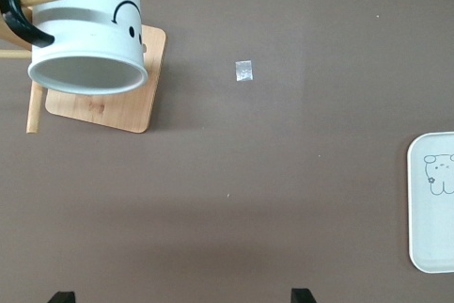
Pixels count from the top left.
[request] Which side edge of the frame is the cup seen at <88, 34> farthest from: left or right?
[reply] right
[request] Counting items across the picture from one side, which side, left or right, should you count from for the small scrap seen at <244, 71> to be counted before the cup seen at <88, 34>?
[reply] right
